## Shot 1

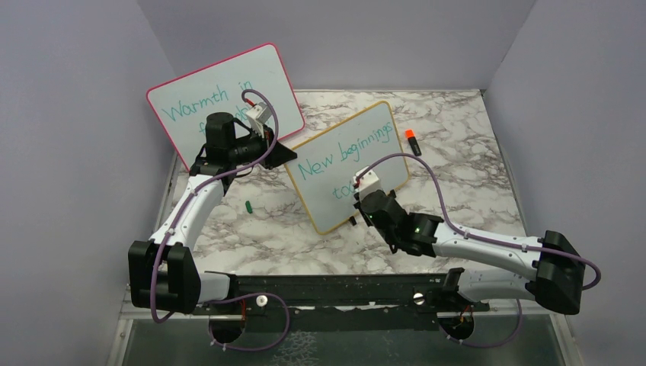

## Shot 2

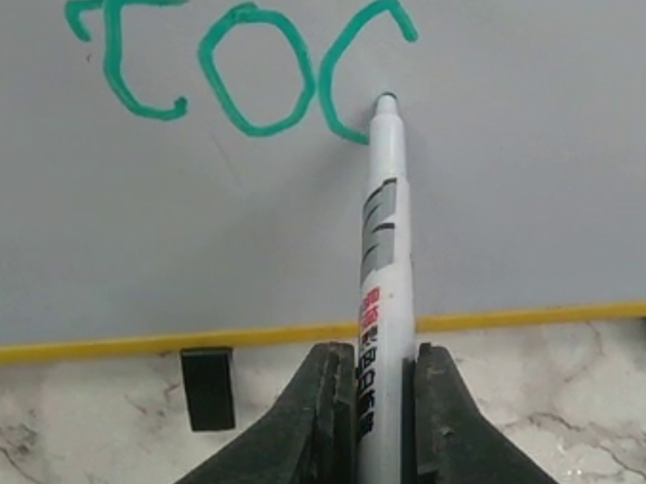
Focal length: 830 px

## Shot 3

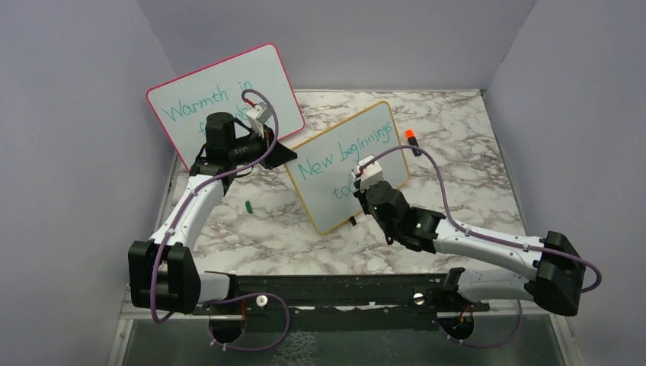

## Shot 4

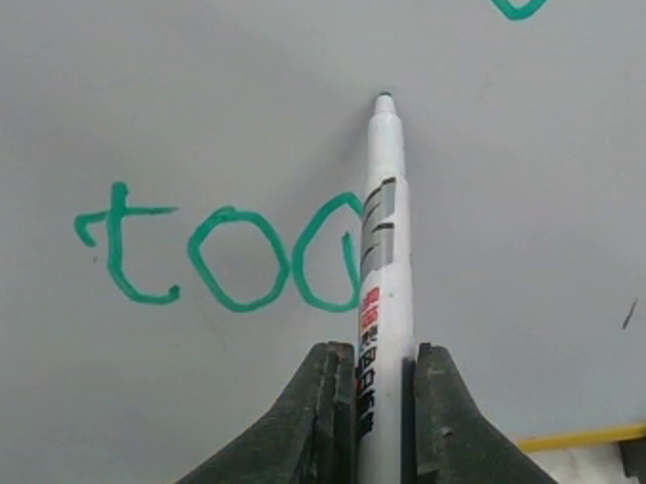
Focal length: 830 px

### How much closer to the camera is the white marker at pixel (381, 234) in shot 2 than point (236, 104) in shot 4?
3 cm

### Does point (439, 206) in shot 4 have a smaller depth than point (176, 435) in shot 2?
yes

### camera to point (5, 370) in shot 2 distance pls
roughly 26 cm

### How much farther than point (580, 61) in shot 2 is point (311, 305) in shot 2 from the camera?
roughly 5 cm

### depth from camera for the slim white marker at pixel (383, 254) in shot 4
roughly 16 cm

